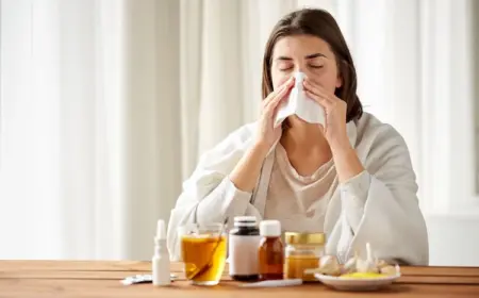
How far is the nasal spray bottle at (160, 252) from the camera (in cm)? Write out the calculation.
Opposite edges: (161, 219), (161, 285)
True span ≈ 10.8 cm
Apparent span = 285 − 219 = 66 px
Focal length ≈ 1270 px
Depth = focal length × true span / apparent span = 1270 × 10.8 / 66 = 207.8 cm
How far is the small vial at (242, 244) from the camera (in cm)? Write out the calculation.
Opposite edges: (244, 215), (244, 280)
True span ≈ 10.6 cm
Apparent span = 280 − 215 = 65 px
Depth = focal length × true span / apparent span = 1270 × 10.6 / 65 = 207.1 cm
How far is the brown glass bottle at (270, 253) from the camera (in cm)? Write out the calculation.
Opposite edges: (271, 219), (270, 279)
True span ≈ 9.8 cm
Apparent span = √((271 − 270)² + (279 − 219)²) = 60 px
Depth = focal length × true span / apparent span = 1270 × 9.8 / 60 = 207.4 cm
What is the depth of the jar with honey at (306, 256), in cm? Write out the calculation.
Opposite edges: (304, 232), (304, 281)
True span ≈ 7.9 cm
Apparent span = 281 − 232 = 49 px
Depth = focal length × true span / apparent span = 1270 × 7.9 / 49 = 204.8 cm
